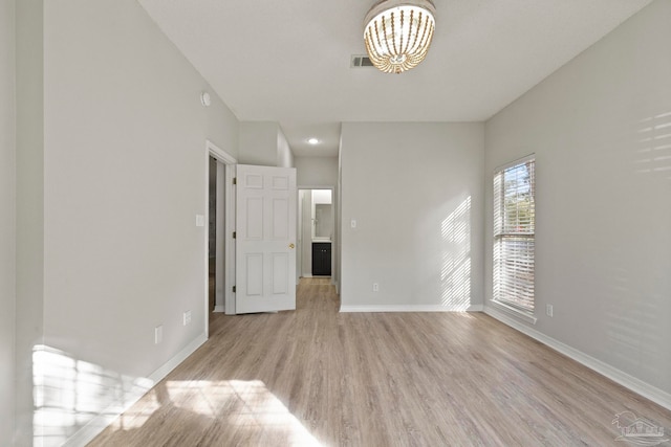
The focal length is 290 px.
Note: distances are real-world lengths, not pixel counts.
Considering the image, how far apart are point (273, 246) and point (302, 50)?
246cm

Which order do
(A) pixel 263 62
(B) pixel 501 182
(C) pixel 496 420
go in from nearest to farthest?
(C) pixel 496 420 → (A) pixel 263 62 → (B) pixel 501 182

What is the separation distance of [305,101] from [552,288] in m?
3.41

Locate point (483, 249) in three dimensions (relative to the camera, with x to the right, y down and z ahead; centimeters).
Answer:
(214, 38, 411)

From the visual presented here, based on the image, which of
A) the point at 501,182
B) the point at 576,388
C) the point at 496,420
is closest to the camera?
the point at 496,420

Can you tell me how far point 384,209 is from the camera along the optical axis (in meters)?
4.15

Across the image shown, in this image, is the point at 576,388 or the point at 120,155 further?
the point at 576,388

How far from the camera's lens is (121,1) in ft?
5.85

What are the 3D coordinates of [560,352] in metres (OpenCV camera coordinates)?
(2.13, 1.22, 2.71)

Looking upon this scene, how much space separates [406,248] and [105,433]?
352 centimetres

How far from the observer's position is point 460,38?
2326mm

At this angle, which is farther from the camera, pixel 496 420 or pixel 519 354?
pixel 519 354

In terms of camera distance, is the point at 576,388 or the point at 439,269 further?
the point at 439,269

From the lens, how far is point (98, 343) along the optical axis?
5.22ft

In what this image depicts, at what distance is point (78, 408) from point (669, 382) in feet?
11.5

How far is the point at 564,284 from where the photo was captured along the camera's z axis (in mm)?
2730

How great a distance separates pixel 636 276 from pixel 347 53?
2869 mm

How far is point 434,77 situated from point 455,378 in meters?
2.82

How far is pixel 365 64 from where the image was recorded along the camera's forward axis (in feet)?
8.85

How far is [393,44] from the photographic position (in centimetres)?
189

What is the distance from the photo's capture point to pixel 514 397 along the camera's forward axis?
78.0 inches

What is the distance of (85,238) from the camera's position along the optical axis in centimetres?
152

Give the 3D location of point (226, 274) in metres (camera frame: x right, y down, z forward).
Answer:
(-1.50, 0.71, 3.95)
